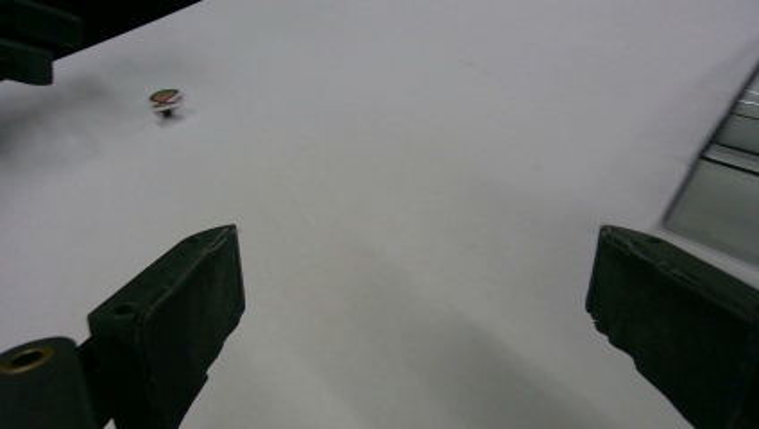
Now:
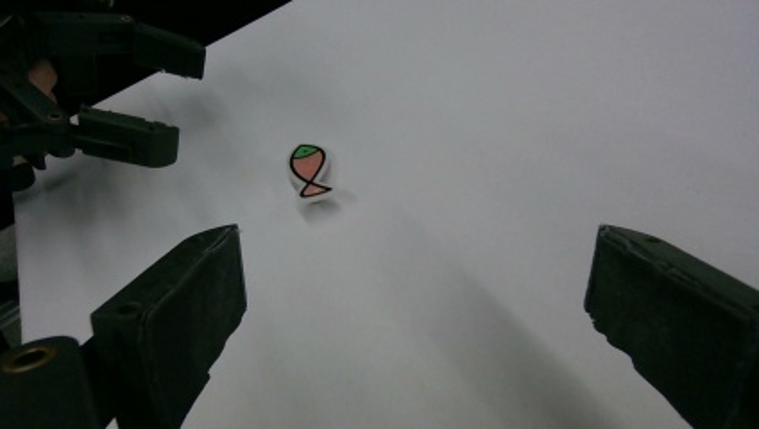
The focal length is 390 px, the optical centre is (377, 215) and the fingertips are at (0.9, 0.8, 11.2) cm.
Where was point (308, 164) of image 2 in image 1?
[164, 96]
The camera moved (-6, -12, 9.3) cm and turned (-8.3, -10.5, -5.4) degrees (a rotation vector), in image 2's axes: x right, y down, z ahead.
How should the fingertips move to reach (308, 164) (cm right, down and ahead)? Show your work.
In image 1: (164, 96)
Lens distortion: small
With the camera's turn undone = (164, 96) rotated by (8.3, 10.5, 5.4) degrees = (254, 27)
Disparity in y = 27 - 164 = -137 px
Pixels from centre = 27 - 215 = -188 px
Depth = (focal length * move down - pixels from centre * move ahead) / disparity = (390 * (-12) - (-188) * 9.3) / (-137) = (-4680 - (-1748.4)) / (-137) = -2931.6 / (-137) = 21.4 cm
Right of the camera = (x - centre x) * depth / focal length = (308 - 377) * 21.4 / 390 = -3.8 cm
Down from the camera = (y - centre y) * depth / focal length = (164 - 215) * 21.4 / 390 = -2.8 cm
Offset = (right, down, depth) - fingertips = (-3.8, -2.8, 21.4) - (0.9, 0.8, 11.2) = (-4.7, -3.6, 10.2) cm
Would the fingertips close on that exact spot? no
